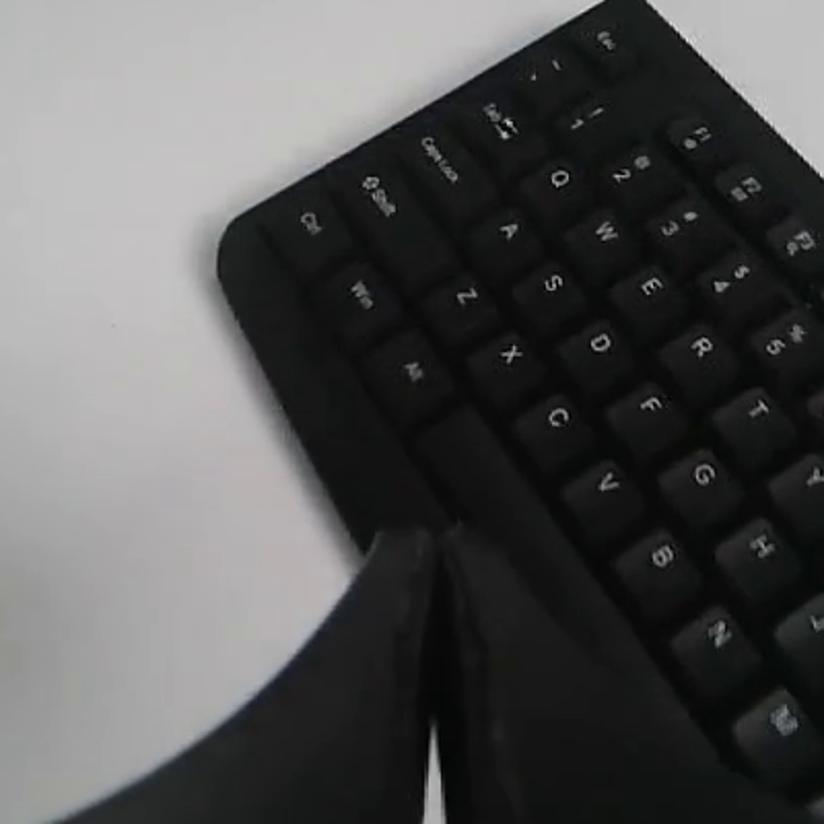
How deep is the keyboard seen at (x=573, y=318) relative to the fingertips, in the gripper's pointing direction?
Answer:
The keyboard seen at (x=573, y=318): 13.0cm.
